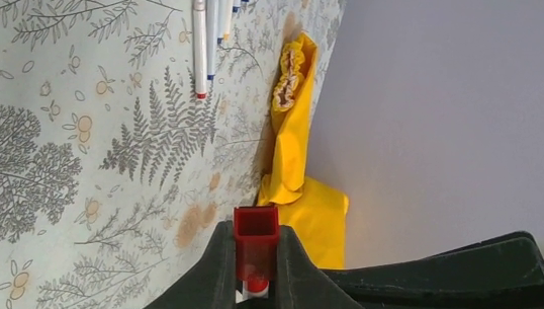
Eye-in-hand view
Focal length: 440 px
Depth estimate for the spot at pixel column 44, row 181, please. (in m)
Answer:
Looks like 0.240 m.
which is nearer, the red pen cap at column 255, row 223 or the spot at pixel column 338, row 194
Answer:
Pretty sure it's the red pen cap at column 255, row 223.
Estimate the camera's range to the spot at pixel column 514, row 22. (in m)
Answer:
It's about 0.725 m away.
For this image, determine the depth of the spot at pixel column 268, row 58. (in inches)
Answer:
Maybe 19.6 in.
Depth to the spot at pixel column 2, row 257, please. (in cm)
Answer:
22.5 cm or so.
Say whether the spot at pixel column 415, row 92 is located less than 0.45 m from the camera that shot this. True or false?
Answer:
false
